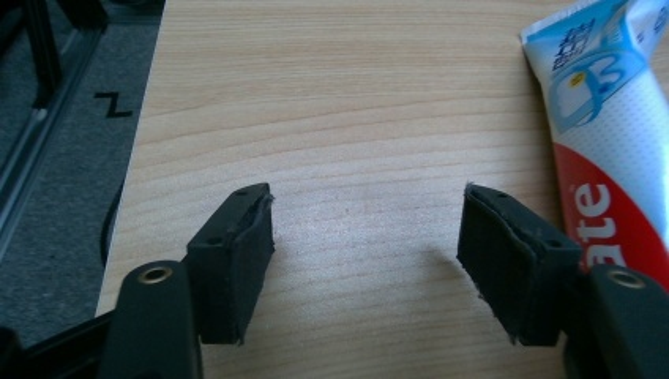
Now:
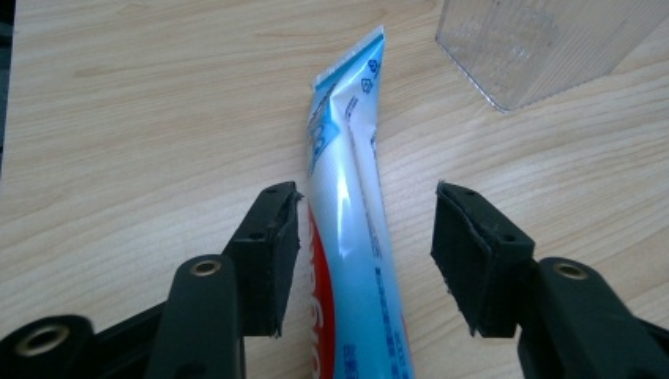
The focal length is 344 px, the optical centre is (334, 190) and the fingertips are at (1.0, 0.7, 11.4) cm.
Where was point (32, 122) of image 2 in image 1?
[190, 17]
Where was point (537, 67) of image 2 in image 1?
out of view
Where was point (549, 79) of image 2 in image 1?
out of view
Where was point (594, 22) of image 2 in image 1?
out of view
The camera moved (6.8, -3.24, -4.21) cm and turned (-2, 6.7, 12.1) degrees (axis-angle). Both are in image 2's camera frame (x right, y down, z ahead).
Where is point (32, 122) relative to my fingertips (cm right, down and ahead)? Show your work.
In image 1: (190, 17)
Lens distortion: small
Without the rotation = (190, 17) rotated by (2, -6.7, -12.1) degrees = (99, 31)
Disparity in y = 31 - 122 = -91 px
Pixels from centre = 31 - 190 = -159 px
Depth = (focal length * move down - pixels from centre * move ahead) / disparity = (344 * (-3.24) - (-159) * (-4.21)) / (-91) = (-1114.56 - 669.39) / (-91) = -1783.95 / (-91) = 19.6 cm
Right of the camera ≈ -17.5 cm
Down from the camera ≈ -3.9 cm
From the fingertips = (right, down, depth) - fingertips = (-17.5, -3.9, 19.6) - (1.0, 0.7, 11.4) = (-18.5, -4.6, 8.2) cm
Between the fingers? no
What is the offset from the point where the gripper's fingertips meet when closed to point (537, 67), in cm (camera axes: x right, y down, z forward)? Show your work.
In image 1: out of view, so can't triangulate
Depth ≈ 17.8 cm
Right of the camera = (x - centre x) * depth / focal length = (537 - 334) * 17.8 / 344 = 10.5 cm
Down from the camera = (y - centre y) * depth / focal length = (67 - 190) * 17.8 / 344 = -6.4 cm
From the fingertips = (right, down, depth) - fingertips = (10.5, -6.4, 17.8) - (1.0, 0.7, 11.4) = (9.5, -7.1, 6.4) cm
Between the fingers? no
